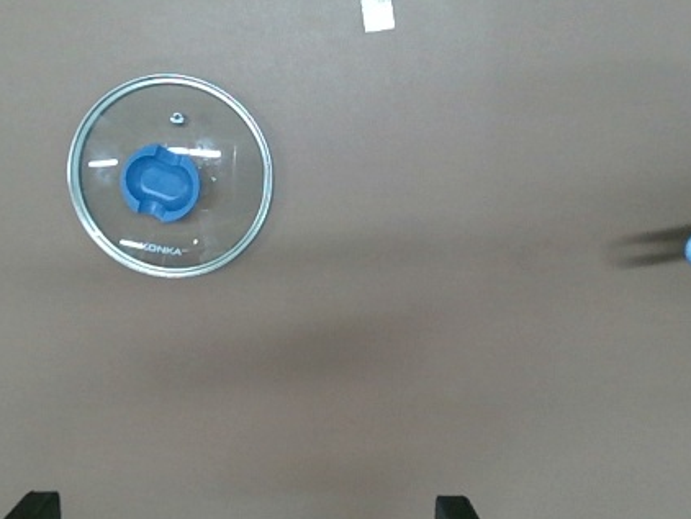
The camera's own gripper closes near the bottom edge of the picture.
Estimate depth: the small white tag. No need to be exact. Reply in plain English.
About 512 mm from the camera.
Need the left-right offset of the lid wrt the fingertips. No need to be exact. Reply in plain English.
About 83 mm left, I think.
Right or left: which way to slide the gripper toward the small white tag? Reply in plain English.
Right for the small white tag.
